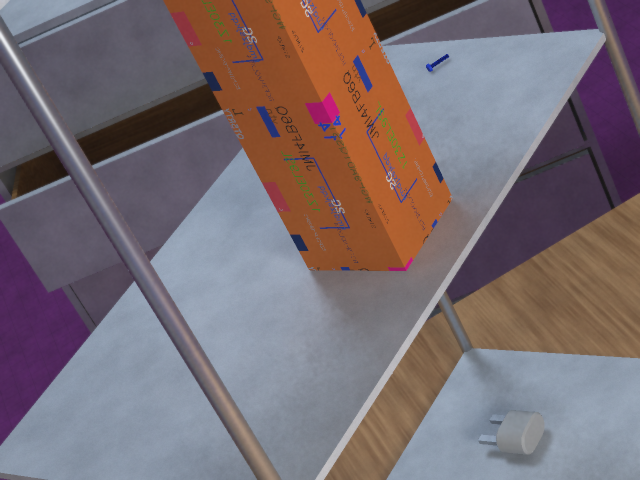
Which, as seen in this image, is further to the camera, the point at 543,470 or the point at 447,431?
the point at 447,431

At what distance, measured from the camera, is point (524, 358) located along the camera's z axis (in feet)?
4.436

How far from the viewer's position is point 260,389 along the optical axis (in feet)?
3.044

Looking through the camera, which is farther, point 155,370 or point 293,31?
point 155,370

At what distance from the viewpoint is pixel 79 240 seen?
2.260 meters

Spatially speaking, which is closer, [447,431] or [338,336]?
[338,336]

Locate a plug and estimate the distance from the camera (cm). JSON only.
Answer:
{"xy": [516, 432], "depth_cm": 125.1}

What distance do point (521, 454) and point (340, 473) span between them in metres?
0.162

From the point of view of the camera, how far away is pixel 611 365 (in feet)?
4.267

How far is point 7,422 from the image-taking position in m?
3.056

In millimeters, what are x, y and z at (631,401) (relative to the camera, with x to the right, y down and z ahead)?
(240, 124, 1259)

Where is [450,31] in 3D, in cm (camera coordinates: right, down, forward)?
(17.0, -27.1, 213.0)

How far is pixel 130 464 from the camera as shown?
36.35 inches

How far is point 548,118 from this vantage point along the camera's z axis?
1.027m

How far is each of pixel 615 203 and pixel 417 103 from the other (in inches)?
53.26

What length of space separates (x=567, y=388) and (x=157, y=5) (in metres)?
1.060

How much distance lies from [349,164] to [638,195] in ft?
2.024

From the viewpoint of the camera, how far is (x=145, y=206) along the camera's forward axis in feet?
7.343
